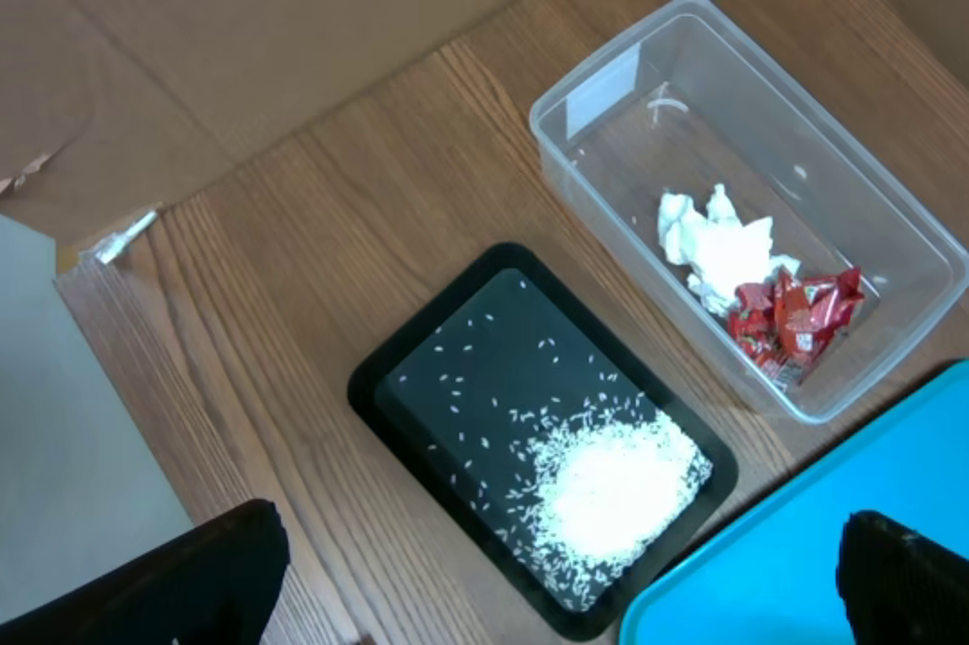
The fingertips would come level with the black tray at column 508, row 312 after a forward move of 0.388 m.
To be in line with the black tray at column 508, row 312, the fingertips should slide 0.048 m left.
